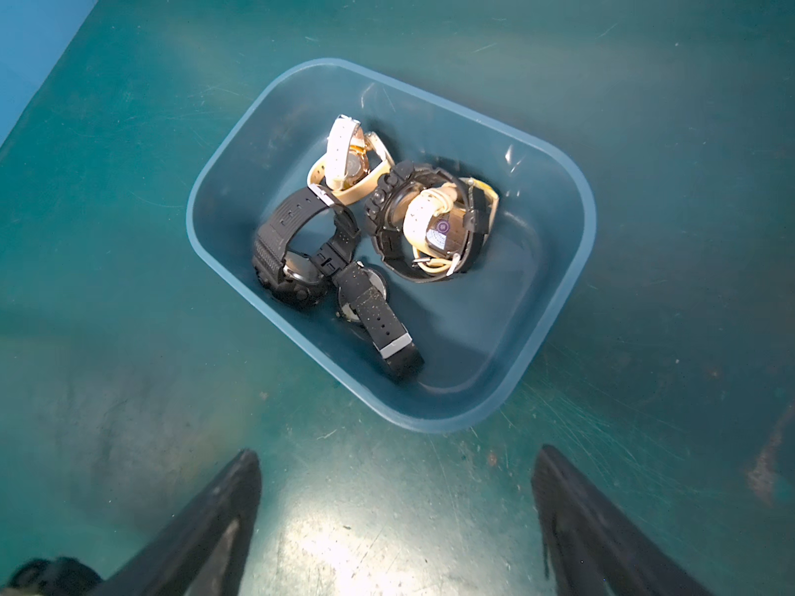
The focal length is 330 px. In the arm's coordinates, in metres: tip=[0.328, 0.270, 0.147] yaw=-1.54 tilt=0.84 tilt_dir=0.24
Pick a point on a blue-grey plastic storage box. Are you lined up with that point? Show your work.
Blue-grey plastic storage box: at (479, 319)
Going straight down, the gripper lands at: (440, 447)
Error right in the picture ~ 0.030 m
Error up in the picture ~ 0.078 m
Picture right, in the arm's axes = (cos(yaw), sin(yaw)) = (cos(-1.54), sin(-1.54)) = (0.031, -1.000)
Picture up, in the arm's axes = (-sin(yaw), cos(yaw)) = (1.000, 0.031)
Move = error right * picture right + error up * picture up = 0.030 * (0.031, -1.000) + 0.078 * (1.000, 0.031) = (0.079, -0.028) m
Goal = tip + move = (0.328, 0.270) + (0.079, -0.028) = (0.407, 0.242) m
Length of the move = sqrt(0.079**2 + (-0.028)**2) = 0.084 m
Lined up (within 0.02 m)? 0.084 >= 0.02, so no
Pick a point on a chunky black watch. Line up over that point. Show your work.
Chunky black watch: at (410, 177)
Going straight down, the gripper lands at: (440, 447)
Error right in the picture ~ -0.009 m
Error up in the picture ~ 0.155 m
Picture right, in the arm's axes = (cos(yaw), sin(yaw)) = (cos(-1.54), sin(-1.54)) = (0.031, -1.000)
Picture up, in the arm's axes = (-sin(yaw), cos(yaw)) = (1.000, 0.031)
Move = error right * picture right + error up * picture up = -0.009 * (0.031, -1.000) + 0.155 * (1.000, 0.031) = (0.155, 0.014) m
Goal = tip + move = (0.328, 0.270) + (0.155, 0.014) = (0.483, 0.284) m
Length of the move = sqrt(0.155**2 + 0.014**2) = 0.156 m
Lined up to begin with (within 0.02 m)? 0.156 >= 0.02, so no
